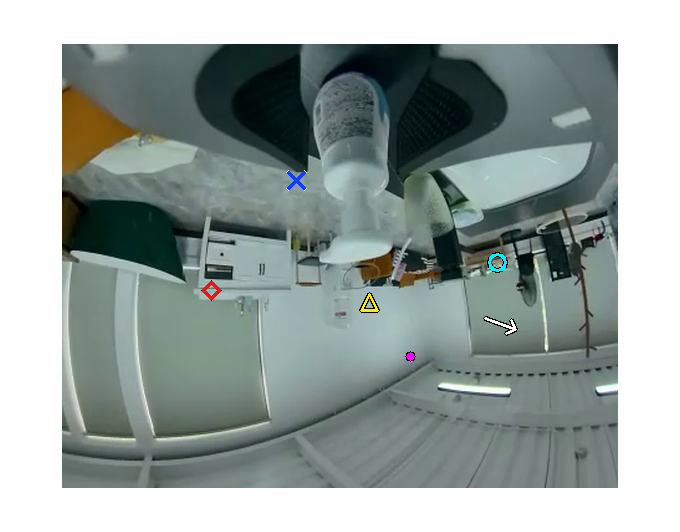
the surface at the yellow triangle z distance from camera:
3.4 m
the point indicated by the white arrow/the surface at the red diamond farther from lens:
the point indicated by the white arrow
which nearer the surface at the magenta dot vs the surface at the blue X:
the surface at the blue X
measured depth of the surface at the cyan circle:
3.1 m
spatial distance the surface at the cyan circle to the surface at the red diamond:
4.7 m
